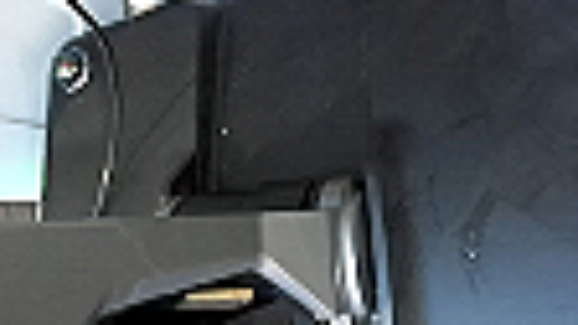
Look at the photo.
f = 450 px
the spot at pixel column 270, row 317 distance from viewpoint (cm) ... 25.6
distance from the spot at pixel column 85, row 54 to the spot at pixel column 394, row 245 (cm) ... 43.7
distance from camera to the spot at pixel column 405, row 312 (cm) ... 37.0
